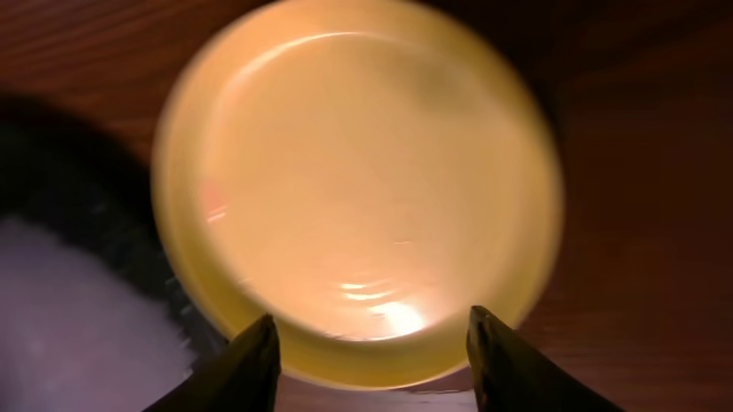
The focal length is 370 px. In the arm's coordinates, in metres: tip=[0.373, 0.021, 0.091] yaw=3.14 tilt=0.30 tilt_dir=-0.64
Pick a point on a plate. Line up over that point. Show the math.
Plate: pixel (355, 183)
Where the gripper would land: (410, 227)
Gap right in the image: about -0.028 m
Gap up in the image: about 0.021 m
Image right, in the arm's axes = (cos(yaw), sin(yaw)) = (cos(3.14), sin(3.14)) = (-1.000, 0.002)
Image up, in the arm's axes = (-sin(yaw), cos(yaw)) = (-0.002, -1.000)
Move = gap right * image right + gap up * image up = -0.028 * (-1.000, 0.002) + 0.021 * (-0.002, -1.000) = (0.028, -0.021) m
Target = tip + move = (0.373, 0.021) + (0.028, -0.021) = (0.401, 0.000) m
Distance to move = sqrt(0.028^2 + (-0.021)^2) = 0.035 m
Lined up to begin with (within 0.02 m)? 0.035 >= 0.02, so no
